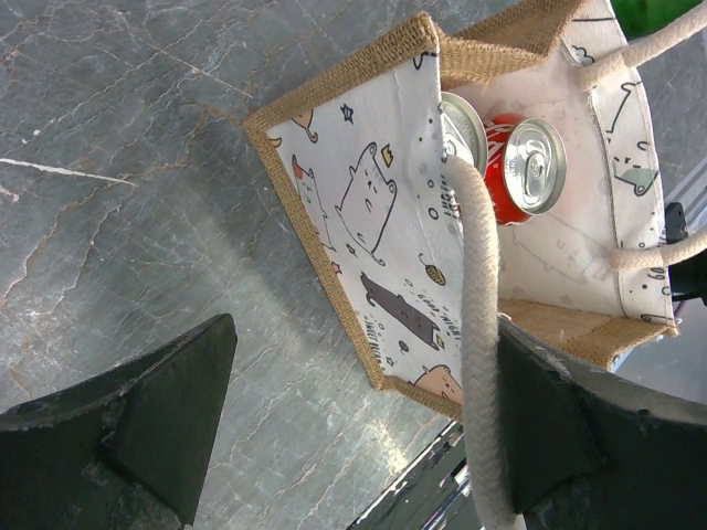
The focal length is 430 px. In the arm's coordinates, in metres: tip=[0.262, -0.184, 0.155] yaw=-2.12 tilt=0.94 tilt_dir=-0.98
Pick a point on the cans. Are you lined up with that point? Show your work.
Cans: at (530, 165)
Where the gripper would land if it went straight down: (243, 285)
Error right in the picture ≈ 0.127 m
Error up in the picture ≈ 0.068 m
Picture right, in the arm's axes = (cos(yaw), sin(yaw)) = (cos(-2.12), sin(-2.12)) = (-0.522, -0.853)
Picture up, in the arm's axes = (-sin(yaw), cos(yaw)) = (0.853, -0.522)
Move = error right * picture right + error up * picture up = 0.127 * (-0.522, -0.853) + 0.068 * (0.853, -0.522) = (-0.008, -0.144) m
New position = tip + move = (0.262, -0.184) + (-0.008, -0.144) = (0.254, -0.328) m
Length of the move = sqrt((-0.008)^2 + (-0.144)^2) = 0.144 m
Lined up (within 0.02 m)? 0.144 >= 0.02, so no
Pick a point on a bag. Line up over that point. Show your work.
Bag: at (376, 210)
Where the gripper would land if it went straight down: (243, 285)
Error right in the picture ≈ 0.038 m
Error up in the picture ≈ 0.042 m
Picture right, in the arm's axes = (cos(yaw), sin(yaw)) = (cos(-2.12), sin(-2.12)) = (-0.522, -0.853)
Picture up, in the arm's axes = (-sin(yaw), cos(yaw)) = (0.853, -0.522)
Move = error right * picture right + error up * picture up = 0.038 * (-0.522, -0.853) + 0.042 * (0.853, -0.522) = (0.016, -0.054) m
New position = tip + move = (0.262, -0.184) + (0.016, -0.054) = (0.278, -0.238) m
Length of the move = sqrt(0.016^2 + (-0.054)^2) = 0.056 m
Lined up to begin with (within 0.02 m)? 0.056 >= 0.02, so no
